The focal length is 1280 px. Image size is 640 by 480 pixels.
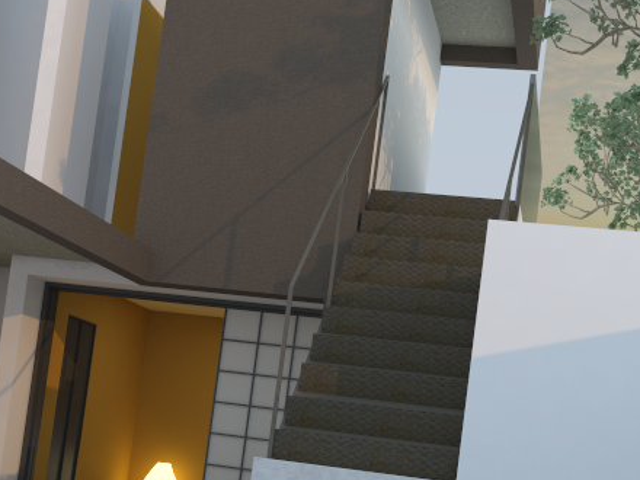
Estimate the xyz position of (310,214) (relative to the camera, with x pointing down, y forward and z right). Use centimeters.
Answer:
(-19, 985, -7)

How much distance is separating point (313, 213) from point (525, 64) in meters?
4.39

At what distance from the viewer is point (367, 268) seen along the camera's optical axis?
9.20 m

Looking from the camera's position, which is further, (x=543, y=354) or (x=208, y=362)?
(x=208, y=362)

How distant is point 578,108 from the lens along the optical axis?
51.1ft

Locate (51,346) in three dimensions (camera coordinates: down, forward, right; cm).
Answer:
(93, 1110, -234)

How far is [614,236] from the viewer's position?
727 cm

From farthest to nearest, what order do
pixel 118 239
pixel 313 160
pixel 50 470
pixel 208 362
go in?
pixel 208 362 > pixel 50 470 > pixel 313 160 > pixel 118 239

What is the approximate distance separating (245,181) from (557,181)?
7213mm

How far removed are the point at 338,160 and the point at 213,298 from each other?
163 centimetres

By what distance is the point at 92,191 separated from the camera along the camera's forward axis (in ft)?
45.7

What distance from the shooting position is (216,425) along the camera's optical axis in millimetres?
10464

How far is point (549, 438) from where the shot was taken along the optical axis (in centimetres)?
712

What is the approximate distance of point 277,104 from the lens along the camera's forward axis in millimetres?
10075

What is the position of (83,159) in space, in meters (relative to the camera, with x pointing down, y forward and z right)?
(-0.71, 11.51, -2.10)

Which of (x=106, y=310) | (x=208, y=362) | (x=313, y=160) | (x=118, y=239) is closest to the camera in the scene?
(x=118, y=239)

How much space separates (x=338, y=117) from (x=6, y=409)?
3.56 m

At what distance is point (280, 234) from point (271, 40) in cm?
153

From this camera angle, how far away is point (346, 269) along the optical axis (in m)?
9.23

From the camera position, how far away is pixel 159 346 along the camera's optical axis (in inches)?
532

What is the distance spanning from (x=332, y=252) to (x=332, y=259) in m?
0.81

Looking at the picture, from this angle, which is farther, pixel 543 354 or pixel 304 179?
pixel 304 179

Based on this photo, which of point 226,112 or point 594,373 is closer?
point 594,373
